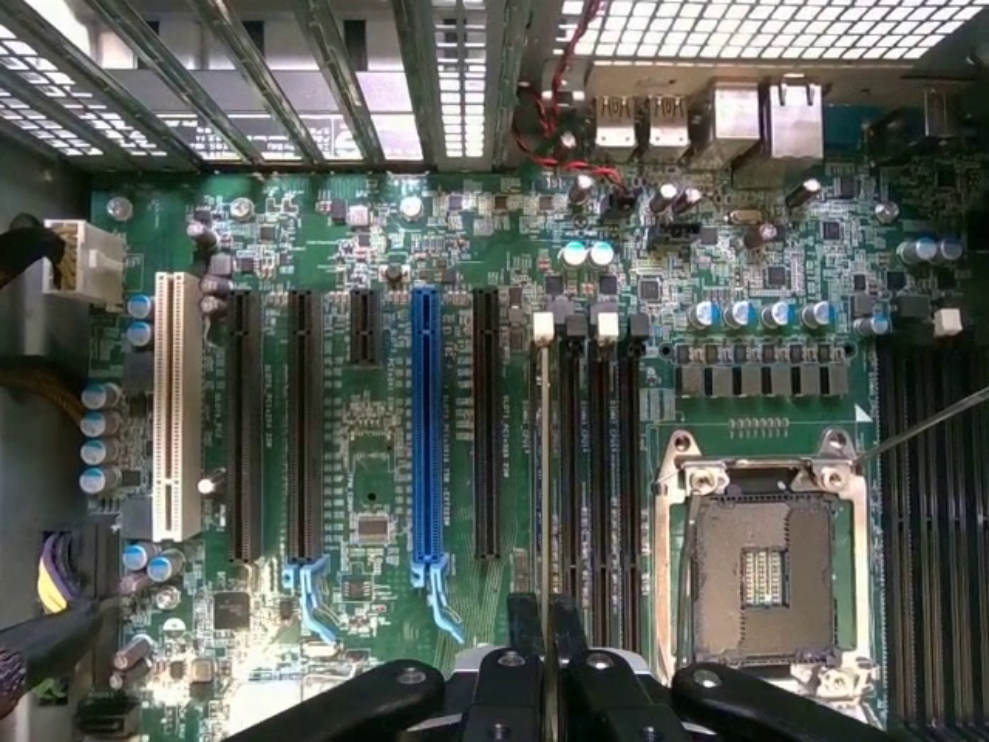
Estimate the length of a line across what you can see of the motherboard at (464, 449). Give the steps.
Real size ≈ 26.9 cm
Endpoints: (88, 459), (876, 439)
Size in the image = √((876 - 88)² + (459 - 439)²) = 788 px
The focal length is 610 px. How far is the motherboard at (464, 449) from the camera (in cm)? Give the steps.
Distance from the camera = focal length × real size / size in the image = 610 × 26.9 / 788 = 20.8 cm
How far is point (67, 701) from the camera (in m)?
0.181
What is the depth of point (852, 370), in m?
0.216
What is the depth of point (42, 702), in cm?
17.6
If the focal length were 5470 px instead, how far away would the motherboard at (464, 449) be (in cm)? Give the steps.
Distance from the camera = focal length × real size / size in the image = 5470 × 26.9 / 788 = 186.7 cm
